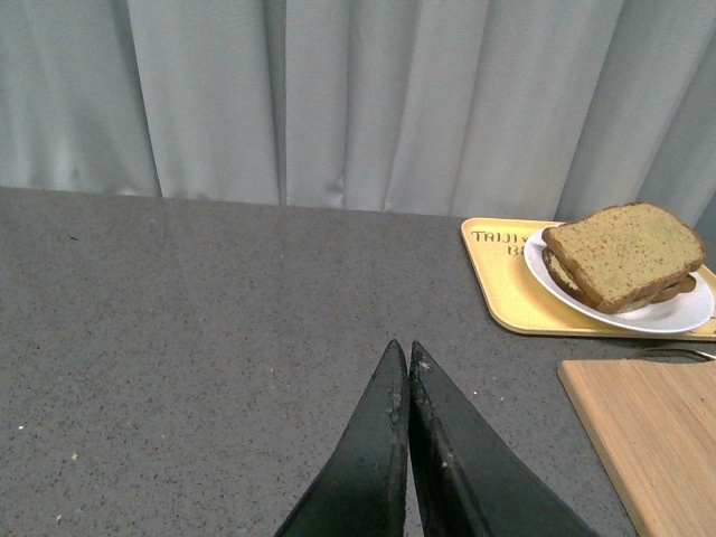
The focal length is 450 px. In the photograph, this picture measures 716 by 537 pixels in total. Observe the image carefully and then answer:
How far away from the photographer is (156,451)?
0.330m

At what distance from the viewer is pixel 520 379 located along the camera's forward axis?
0.414m

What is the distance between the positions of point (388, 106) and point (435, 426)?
56.4 centimetres

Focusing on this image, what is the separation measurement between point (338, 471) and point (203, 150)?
0.631 m

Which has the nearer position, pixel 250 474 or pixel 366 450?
pixel 366 450

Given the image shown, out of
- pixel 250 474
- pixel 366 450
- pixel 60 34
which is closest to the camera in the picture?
pixel 366 450

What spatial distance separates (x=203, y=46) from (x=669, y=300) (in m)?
0.620

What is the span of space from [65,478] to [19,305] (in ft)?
0.763

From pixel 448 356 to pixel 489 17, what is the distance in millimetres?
390

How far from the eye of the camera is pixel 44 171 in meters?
0.655

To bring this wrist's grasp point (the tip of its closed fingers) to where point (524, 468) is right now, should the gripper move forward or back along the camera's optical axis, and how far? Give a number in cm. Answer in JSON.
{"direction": "back", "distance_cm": 3.8}

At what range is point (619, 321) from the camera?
44.4 centimetres

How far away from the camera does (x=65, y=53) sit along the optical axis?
0.538 metres

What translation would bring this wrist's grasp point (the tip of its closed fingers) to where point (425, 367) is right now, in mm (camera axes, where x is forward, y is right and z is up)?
(-15, 3, 1)

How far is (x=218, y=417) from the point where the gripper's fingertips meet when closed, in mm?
300

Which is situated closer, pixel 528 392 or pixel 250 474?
pixel 250 474

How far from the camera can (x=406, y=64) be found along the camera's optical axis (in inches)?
21.56

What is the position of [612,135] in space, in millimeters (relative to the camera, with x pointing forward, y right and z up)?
(594, 342, 187)

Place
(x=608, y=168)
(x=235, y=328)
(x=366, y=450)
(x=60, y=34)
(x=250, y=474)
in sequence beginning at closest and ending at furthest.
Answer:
(x=366, y=450) < (x=250, y=474) < (x=235, y=328) < (x=60, y=34) < (x=608, y=168)

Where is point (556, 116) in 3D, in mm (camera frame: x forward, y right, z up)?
(570, 256, 204)

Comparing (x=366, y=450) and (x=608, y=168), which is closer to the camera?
(x=366, y=450)

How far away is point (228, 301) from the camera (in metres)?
0.481

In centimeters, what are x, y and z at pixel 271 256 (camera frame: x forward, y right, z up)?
(55.9, -10.8, 2.3)

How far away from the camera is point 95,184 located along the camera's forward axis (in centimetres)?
65.9

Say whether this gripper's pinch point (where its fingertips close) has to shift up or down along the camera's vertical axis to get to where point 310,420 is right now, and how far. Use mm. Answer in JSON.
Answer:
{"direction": "down", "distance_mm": 99}

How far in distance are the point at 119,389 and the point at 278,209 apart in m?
0.357

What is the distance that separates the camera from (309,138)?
0.597 meters
